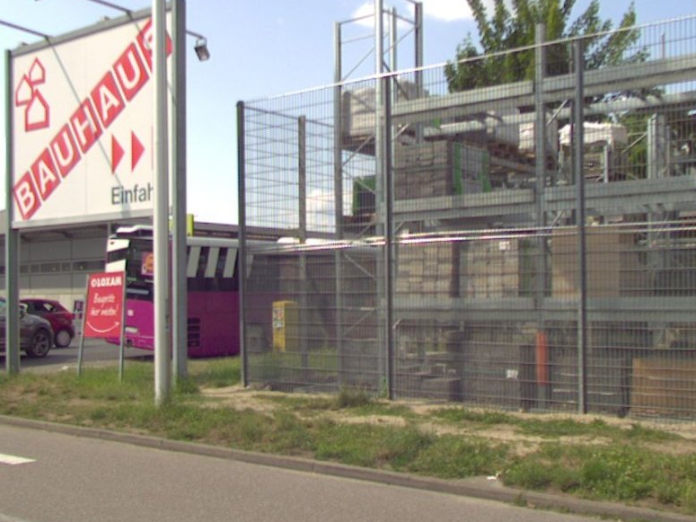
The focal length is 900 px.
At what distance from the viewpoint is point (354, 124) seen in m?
13.9

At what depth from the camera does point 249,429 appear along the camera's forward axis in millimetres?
9322

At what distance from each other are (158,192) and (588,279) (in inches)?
196

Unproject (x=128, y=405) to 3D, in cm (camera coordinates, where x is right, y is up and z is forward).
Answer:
(-288, -184, 1153)

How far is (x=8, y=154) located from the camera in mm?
14789

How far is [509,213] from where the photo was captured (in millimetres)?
11034

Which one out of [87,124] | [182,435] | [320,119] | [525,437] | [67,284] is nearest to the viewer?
[525,437]

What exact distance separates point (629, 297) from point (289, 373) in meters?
5.84

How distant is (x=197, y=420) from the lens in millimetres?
10047

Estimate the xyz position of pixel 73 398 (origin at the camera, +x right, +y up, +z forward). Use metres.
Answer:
(-3.93, -1.91, 12.53)

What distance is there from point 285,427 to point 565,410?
3.33 meters

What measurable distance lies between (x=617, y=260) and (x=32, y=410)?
7.42 metres

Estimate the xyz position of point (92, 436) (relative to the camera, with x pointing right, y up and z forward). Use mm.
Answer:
(-2853, -1895, 9743)

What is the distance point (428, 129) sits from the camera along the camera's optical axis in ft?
43.9

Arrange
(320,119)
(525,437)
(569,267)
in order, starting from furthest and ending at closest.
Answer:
(320,119) → (569,267) → (525,437)

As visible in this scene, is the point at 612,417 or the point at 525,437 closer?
the point at 525,437

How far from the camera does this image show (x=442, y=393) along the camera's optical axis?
10.9m

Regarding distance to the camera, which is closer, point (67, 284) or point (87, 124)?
point (87, 124)

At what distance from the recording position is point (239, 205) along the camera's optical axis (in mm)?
12789

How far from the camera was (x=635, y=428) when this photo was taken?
9174 mm

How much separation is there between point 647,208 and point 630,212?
222 mm

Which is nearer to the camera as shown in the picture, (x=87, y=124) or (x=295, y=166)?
(x=295, y=166)

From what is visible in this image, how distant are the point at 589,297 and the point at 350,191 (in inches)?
194
